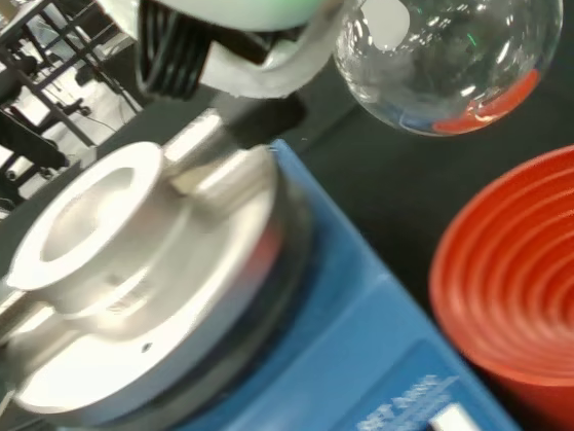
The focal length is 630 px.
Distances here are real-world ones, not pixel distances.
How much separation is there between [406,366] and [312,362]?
35 mm

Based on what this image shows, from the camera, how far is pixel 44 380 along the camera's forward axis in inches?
9.37

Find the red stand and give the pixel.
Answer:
(552, 280)

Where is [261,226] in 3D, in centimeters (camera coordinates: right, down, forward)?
(-0.9, 0.4, 22.4)

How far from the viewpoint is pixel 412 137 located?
37.8 cm

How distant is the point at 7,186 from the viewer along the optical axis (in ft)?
10.00

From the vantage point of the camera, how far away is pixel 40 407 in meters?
0.23

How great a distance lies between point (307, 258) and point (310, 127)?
0.766 feet

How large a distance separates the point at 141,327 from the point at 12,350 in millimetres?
74

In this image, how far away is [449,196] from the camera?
32.2cm

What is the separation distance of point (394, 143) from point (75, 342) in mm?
223

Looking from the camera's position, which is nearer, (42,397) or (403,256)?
(42,397)

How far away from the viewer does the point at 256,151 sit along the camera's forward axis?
0.813ft

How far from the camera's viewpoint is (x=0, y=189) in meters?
3.02

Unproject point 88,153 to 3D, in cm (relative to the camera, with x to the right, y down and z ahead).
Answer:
(-23.1, -7.2, 74.1)

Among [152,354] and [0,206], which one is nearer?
[152,354]

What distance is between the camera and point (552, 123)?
316mm

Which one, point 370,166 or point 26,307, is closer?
point 26,307
